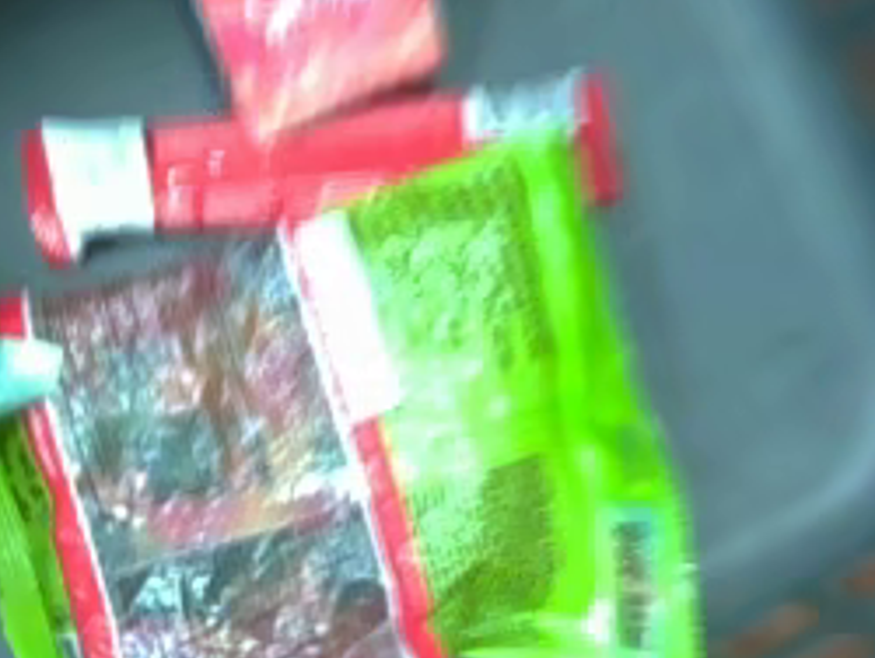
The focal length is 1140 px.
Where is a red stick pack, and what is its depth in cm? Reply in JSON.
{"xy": [117, 173], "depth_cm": 27.9}
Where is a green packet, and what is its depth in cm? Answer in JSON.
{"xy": [327, 498], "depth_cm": 26.7}
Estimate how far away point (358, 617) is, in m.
0.266
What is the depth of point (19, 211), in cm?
28.9
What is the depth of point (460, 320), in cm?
27.0
